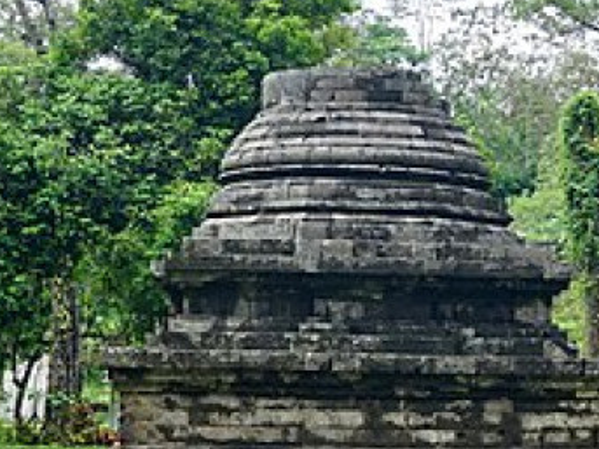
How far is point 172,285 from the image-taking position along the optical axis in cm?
1496

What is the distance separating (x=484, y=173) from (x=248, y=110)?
10.4 meters

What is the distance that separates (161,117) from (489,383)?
1321 centimetres

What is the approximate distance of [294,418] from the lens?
13.8m

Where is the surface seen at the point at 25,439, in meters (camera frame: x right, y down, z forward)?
(-4.58, 3.60, 24.58)

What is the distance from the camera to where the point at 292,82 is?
16.7 m

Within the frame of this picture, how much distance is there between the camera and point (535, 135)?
54.3m

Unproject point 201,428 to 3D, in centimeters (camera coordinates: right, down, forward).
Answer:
(-92, 194, 1377)

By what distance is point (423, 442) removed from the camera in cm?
1382

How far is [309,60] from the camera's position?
86.4 feet

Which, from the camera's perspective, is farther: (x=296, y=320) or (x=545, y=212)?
(x=545, y=212)

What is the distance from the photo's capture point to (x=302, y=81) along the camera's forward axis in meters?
16.6

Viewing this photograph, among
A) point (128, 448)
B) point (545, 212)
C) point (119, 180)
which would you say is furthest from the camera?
point (545, 212)

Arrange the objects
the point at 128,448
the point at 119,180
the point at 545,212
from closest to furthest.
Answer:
the point at 128,448 → the point at 119,180 → the point at 545,212

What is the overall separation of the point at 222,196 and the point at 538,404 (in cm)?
454

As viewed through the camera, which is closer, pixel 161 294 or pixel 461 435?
pixel 461 435

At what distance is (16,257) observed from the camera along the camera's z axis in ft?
79.6

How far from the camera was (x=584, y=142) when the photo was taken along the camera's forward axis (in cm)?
3056

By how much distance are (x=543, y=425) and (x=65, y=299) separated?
1573 centimetres

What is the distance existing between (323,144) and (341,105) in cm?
62

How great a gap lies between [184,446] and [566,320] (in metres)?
24.5

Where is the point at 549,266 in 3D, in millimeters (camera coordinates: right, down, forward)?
(2580, 434, 14750)

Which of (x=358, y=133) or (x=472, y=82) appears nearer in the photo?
(x=358, y=133)
